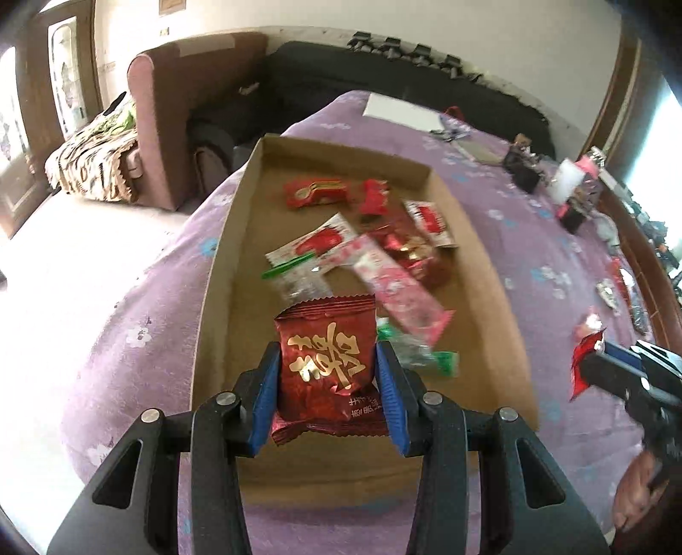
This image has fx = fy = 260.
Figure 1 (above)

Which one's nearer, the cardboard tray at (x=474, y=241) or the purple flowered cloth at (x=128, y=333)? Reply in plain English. The closer one is the purple flowered cloth.
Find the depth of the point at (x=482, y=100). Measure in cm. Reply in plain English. It's roughly 108.9 centimeters from the lens.
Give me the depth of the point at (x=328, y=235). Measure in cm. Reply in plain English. It's about 19.7 centimeters away.
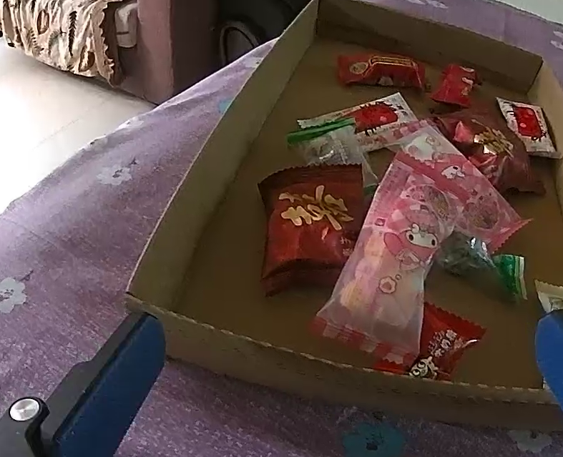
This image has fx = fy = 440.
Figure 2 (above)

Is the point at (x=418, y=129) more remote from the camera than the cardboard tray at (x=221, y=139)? Yes.
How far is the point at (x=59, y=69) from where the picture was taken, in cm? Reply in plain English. 182.8 centimeters.
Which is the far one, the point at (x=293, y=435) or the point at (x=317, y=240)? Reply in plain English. I'd go with the point at (x=317, y=240).
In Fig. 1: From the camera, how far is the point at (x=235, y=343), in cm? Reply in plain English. Roughly 14.5 centimeters from the viewpoint.
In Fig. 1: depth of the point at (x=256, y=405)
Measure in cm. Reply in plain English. Roughly 7.3 centimeters from the viewpoint.
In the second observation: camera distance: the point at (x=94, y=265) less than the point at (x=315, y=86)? Yes.
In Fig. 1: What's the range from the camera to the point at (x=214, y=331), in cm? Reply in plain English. About 12.8 centimeters from the camera.
